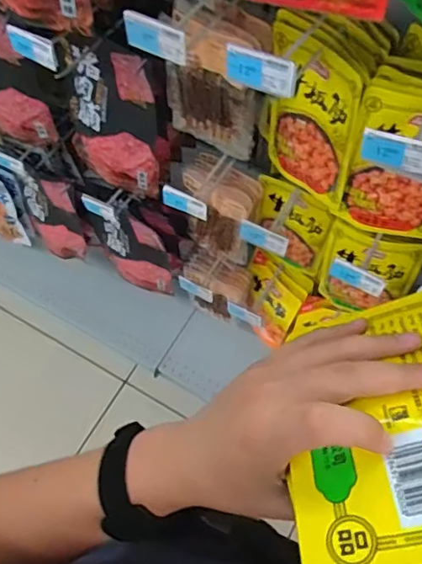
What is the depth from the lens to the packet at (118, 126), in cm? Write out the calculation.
Edge pixels: (113, 41), (128, 191)
Real span parallel to the image plane ≈ 28.1 cm
Span in the image = sqrt((128 - 113)^2 + (191 - 41)^2) = 151 px
Focal length ≈ 520 px
Depth = focal length * real span / span in the image = 520 * 28.1 / 151 = 96.8 cm
